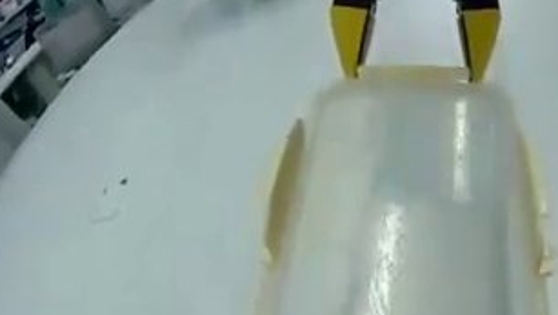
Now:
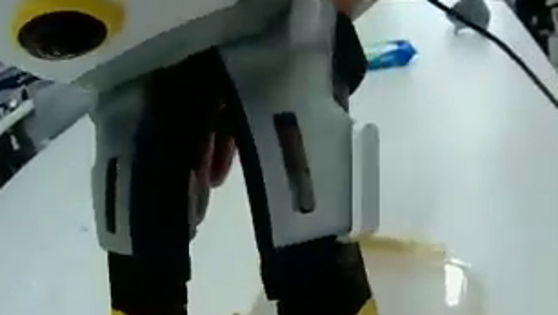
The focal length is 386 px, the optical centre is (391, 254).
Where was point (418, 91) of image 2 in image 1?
out of view
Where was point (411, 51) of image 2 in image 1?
out of view
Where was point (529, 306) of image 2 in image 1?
[529, 70]
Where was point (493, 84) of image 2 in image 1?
out of view
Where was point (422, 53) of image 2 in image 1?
out of view
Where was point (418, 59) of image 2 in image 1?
out of view
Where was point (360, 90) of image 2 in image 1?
out of view
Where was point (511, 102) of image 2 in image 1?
out of view
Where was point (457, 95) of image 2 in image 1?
out of view
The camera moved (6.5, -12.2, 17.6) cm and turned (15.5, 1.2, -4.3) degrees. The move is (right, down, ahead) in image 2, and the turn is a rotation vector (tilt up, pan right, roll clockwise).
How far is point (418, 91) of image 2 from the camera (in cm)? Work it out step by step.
In image 1: out of view, so can't triangulate
Depth by eye: about 53.9 cm
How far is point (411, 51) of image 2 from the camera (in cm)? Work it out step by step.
In image 1: out of view, so can't triangulate
Depth by eye: about 64.1 cm
